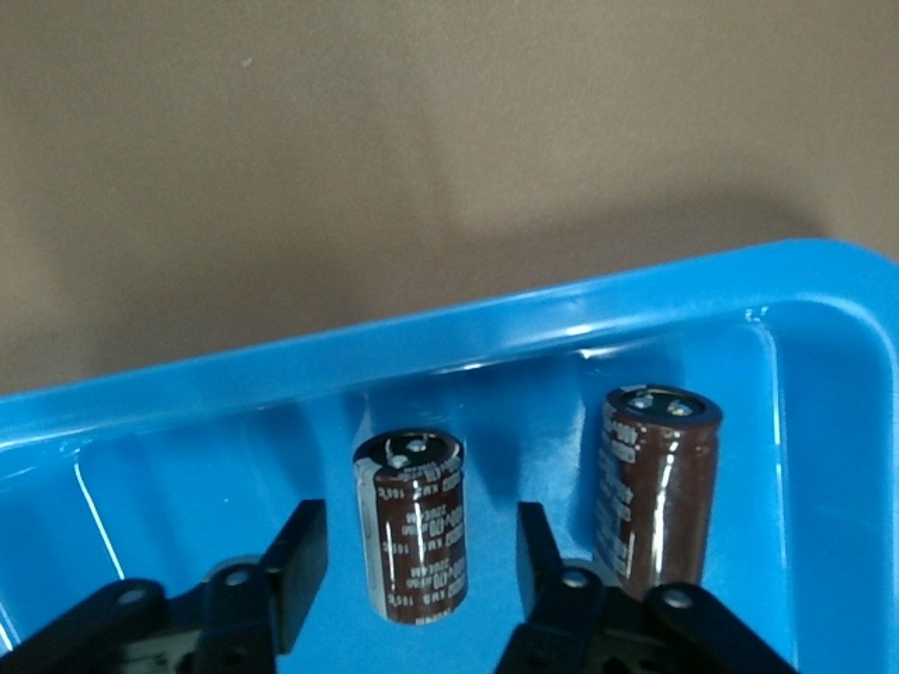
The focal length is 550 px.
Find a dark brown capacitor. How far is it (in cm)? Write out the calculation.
Position in the image: (660, 428)
Endpoints: (601, 487), (711, 498)
Size in the image = √((711 − 601)² + (498 − 487)²) = 111 px
Actual size ≈ 2.8 cm
Distance = focal length × actual size ÷ size in the image = 550 × 2.8 ÷ 111 = 13.9 cm
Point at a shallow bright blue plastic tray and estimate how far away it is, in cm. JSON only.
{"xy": [166, 471], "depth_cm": 16.9}
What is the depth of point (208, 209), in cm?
15.0
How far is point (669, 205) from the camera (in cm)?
14.6
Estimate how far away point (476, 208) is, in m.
0.148
